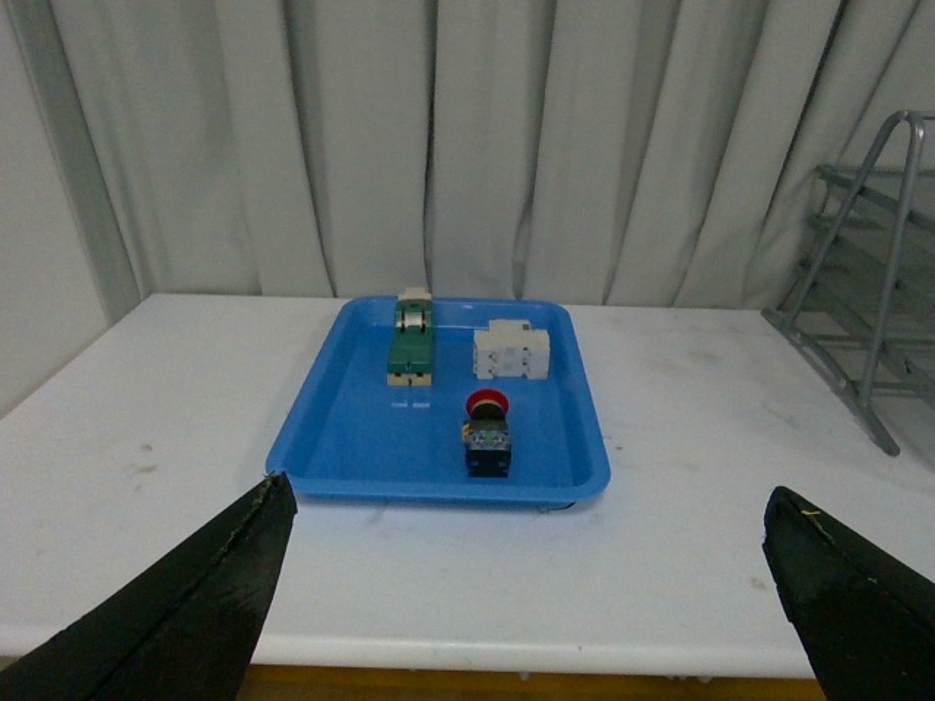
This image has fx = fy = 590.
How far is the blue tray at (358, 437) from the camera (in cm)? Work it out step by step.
True size ≈ 26.1 cm
Opposite edges: (298, 394), (591, 406)
Size in pixels = sqrt((591 - 298)^2 + (406 - 394)^2) = 293 px
Distance = focal length * true size / size in pixels = 590 * 26.1 / 293 = 52.6 cm
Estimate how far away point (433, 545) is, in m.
0.417
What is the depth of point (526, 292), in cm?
74.5
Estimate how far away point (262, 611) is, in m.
0.090
